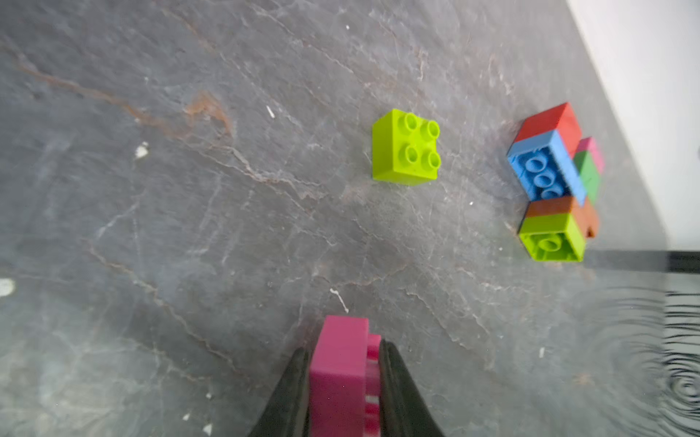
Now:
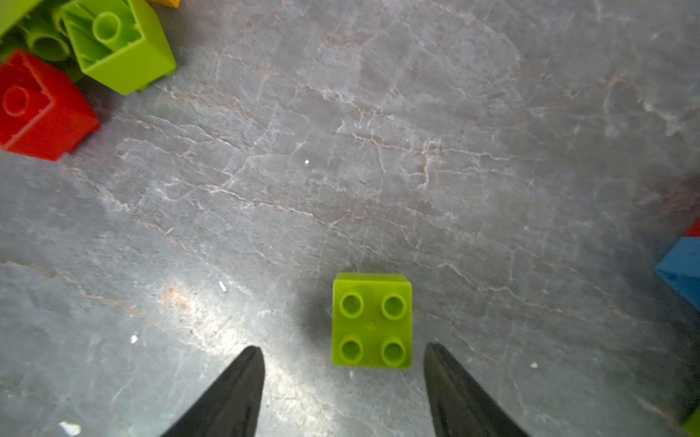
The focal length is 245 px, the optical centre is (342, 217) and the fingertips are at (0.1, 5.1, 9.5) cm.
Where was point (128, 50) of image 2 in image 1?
out of view
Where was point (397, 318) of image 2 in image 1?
[435, 137]
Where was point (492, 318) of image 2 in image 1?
[454, 173]
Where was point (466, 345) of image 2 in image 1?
[443, 189]
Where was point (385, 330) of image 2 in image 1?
[430, 145]
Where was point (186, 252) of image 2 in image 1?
[226, 64]
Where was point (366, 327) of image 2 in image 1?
[420, 140]
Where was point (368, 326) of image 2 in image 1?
[420, 140]
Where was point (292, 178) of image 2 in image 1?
[337, 34]
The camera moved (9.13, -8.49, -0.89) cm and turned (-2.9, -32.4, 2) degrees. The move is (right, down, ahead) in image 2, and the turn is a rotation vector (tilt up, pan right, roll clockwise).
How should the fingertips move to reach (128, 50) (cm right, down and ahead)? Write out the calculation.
Same point in image 1: out of view, so can't triangulate
Depth ~ 11.0 cm
Right of the camera ~ -9.6 cm
Down from the camera ~ -7.0 cm
From the fingertips = (right, down, depth) - fingertips = (-9.6, -7.0, 11.0) - (0.1, 5.1, 9.5) = (-9.7, -12.1, 1.5) cm
Between the fingers? no
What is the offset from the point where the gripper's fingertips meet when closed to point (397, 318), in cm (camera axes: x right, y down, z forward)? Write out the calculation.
Same point in image 1: (435, 137)
Lens distortion: small
With the camera's turn undone = (435, 137) rotated by (2.9, 32.4, -2) degrees = (670, 64)
Disparity in x = 670 - 397 = 273 px
Pixels from centre = 670 - 342 = 328 px
Depth = (focal length * move right - pixels from centre * move ahead) / disparity = (245 * 9.13 - 328 * (-0.89)) / 273 = (2236.85 - (-291.92)) / 273 = 2528.77 / 273 = 9.3 cm
Right of the camera ~ 2.1 cm
Down from the camera ~ 3.6 cm
From the fingertips = (right, down, depth) - fingertips = (2.1, 3.6, 9.3) - (0.1, 5.1, 9.5) = (2.0, -1.5, -0.2) cm
Between the fingers? maybe
